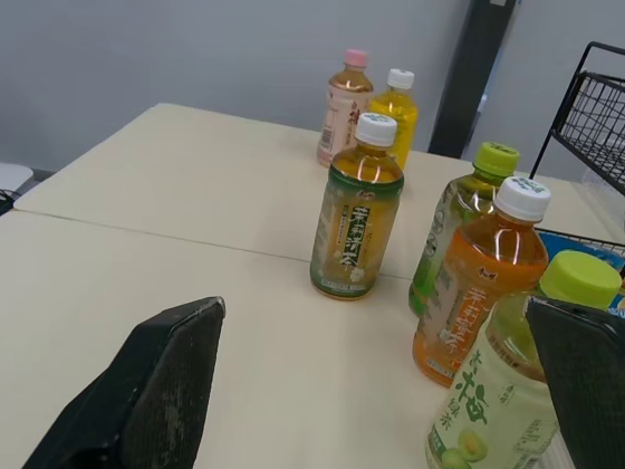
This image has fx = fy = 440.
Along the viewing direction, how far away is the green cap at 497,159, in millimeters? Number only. 313
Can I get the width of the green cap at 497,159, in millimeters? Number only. 28
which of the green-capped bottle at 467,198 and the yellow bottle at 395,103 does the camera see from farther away yellow bottle
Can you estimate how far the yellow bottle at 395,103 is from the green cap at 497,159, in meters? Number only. 0.215
